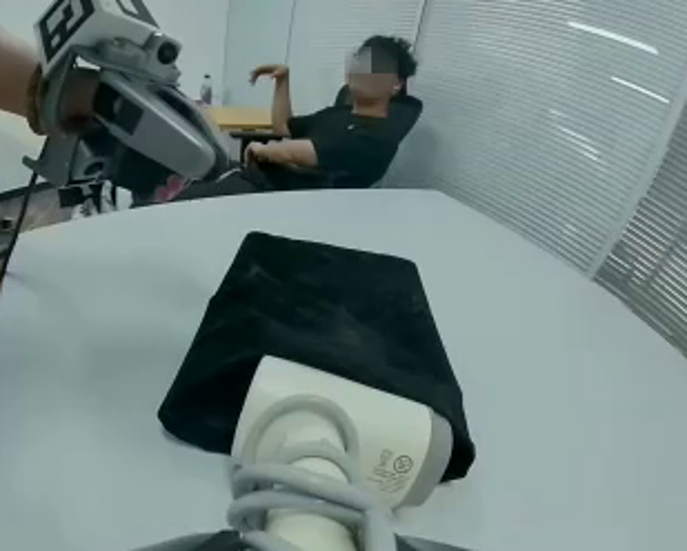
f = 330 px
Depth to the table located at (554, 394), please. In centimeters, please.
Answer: roughly 33.5cm
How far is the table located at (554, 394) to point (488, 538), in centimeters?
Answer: roughly 20.7cm
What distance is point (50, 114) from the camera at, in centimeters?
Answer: roughly 20.3cm
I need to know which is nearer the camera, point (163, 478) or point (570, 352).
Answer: point (163, 478)
